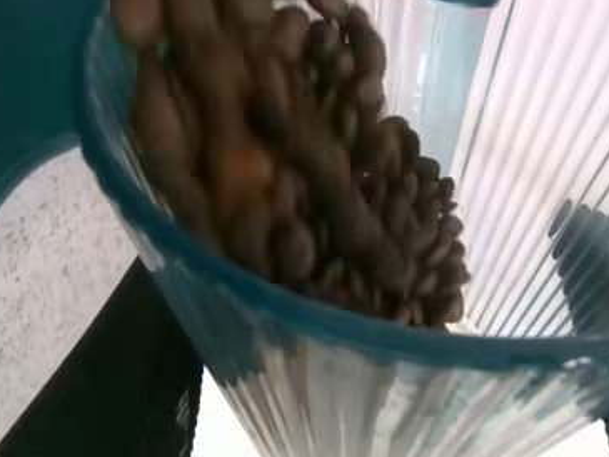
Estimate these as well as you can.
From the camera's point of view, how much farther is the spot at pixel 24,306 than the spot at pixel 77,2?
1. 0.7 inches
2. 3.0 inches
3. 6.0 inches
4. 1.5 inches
3
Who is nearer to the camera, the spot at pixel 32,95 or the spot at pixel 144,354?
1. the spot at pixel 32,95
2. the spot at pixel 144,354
2
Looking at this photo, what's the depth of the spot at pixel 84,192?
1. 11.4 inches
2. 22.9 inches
1
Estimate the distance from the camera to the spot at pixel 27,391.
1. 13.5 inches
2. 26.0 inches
1
